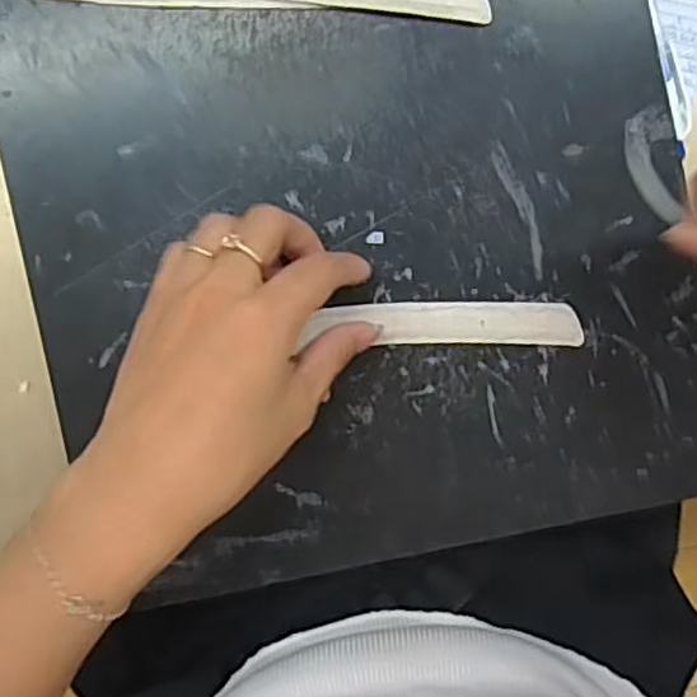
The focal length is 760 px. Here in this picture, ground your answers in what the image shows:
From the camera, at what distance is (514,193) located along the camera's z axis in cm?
34.1

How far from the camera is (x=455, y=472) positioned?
35.8 cm

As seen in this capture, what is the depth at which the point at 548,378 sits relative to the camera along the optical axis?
0.355 metres

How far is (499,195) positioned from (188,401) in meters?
0.171

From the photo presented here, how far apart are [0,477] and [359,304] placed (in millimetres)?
197

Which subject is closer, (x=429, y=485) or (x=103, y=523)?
(x=103, y=523)

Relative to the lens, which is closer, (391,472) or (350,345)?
(350,345)

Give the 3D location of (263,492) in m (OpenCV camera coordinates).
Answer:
(-0.040, 0.066, 0.361)

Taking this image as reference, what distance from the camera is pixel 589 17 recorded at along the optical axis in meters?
0.328

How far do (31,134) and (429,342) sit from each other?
8.11 inches

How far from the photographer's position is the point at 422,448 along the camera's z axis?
35.7 centimetres

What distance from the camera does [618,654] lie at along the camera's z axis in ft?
1.261

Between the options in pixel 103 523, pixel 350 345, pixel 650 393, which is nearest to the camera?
pixel 103 523

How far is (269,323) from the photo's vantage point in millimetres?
266

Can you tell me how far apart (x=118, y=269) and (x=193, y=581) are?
0.148 m

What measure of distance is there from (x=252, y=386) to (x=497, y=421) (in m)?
0.138

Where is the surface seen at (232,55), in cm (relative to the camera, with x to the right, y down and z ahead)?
(-5.3, -13.3, 32.9)

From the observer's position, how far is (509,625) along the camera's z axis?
380 millimetres

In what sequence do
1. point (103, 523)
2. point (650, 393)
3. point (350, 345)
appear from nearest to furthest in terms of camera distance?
1. point (103, 523)
2. point (350, 345)
3. point (650, 393)

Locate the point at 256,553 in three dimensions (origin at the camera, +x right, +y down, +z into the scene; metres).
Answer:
(-0.043, 0.094, 0.364)

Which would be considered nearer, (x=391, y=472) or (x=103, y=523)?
(x=103, y=523)

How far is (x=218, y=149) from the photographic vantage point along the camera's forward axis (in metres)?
0.336

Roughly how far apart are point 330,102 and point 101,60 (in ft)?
0.349
